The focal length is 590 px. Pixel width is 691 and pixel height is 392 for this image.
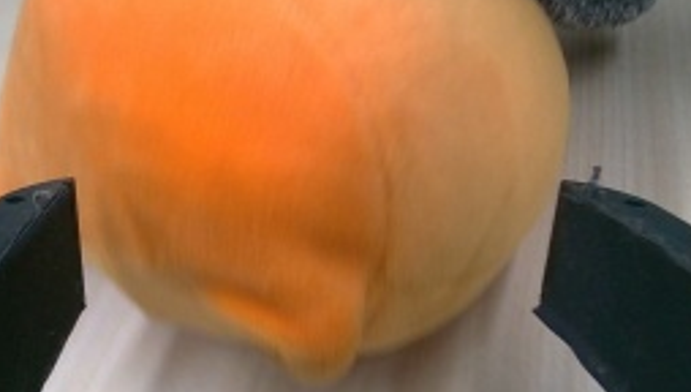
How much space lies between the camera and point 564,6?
0.169m

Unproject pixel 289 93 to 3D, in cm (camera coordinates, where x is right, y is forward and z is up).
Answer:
(-0.9, 9.7, 1.7)

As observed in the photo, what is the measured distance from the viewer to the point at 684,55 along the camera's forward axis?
0.209 metres

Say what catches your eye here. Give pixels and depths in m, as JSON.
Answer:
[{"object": "orange cloth", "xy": [270, 115], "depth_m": 0.097}]

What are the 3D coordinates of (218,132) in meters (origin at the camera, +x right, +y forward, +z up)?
(-0.022, 0.098, 0.011)

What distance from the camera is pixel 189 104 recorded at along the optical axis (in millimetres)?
98

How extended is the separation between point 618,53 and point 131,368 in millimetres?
192

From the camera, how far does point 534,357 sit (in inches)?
5.91

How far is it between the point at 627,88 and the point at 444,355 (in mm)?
111

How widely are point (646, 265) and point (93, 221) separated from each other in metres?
0.084

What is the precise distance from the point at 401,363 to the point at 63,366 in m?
0.103

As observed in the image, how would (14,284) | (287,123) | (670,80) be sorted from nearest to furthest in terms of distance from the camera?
(14,284) < (287,123) < (670,80)

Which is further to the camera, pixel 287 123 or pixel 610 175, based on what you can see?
pixel 610 175

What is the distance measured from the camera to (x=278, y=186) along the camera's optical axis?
0.097 m

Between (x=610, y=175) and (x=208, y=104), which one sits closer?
(x=208, y=104)

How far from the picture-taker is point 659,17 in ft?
0.737

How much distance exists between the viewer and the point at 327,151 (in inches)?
3.79

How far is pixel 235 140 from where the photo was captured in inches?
3.83
